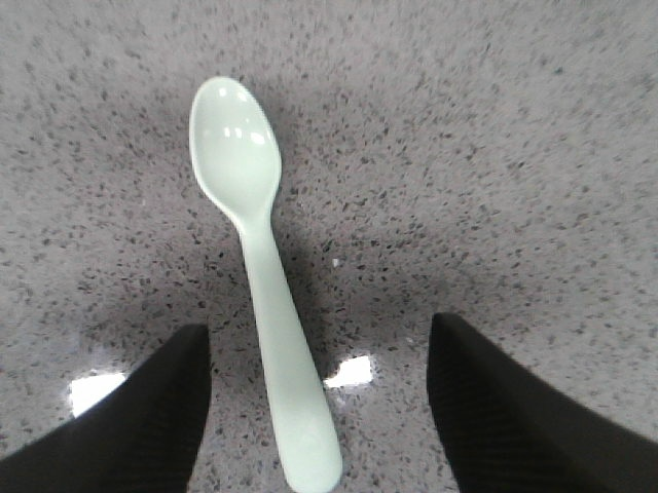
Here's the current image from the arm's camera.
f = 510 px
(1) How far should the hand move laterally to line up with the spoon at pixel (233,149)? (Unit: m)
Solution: 0.032 to the left
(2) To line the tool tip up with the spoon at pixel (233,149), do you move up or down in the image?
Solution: up
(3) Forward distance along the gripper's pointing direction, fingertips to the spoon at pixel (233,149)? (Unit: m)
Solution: 0.106
